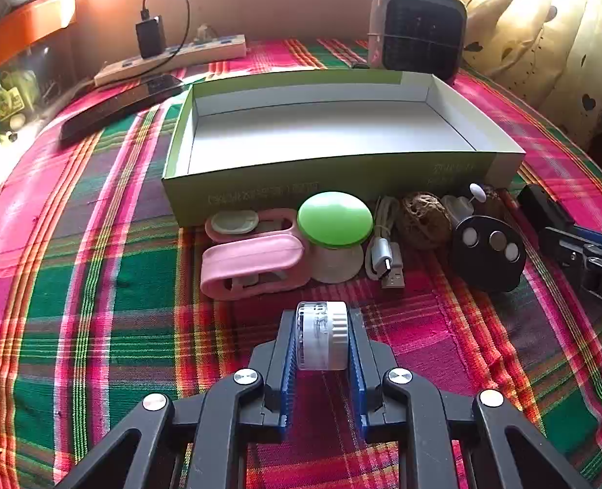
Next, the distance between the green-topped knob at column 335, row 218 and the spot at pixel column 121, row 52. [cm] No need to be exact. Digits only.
63
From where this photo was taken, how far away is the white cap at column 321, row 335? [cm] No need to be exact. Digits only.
10
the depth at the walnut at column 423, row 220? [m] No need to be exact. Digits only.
0.14
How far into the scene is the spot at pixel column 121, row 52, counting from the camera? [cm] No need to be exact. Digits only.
44
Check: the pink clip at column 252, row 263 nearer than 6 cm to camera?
No.
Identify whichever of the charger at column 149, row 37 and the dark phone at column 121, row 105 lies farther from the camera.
charger
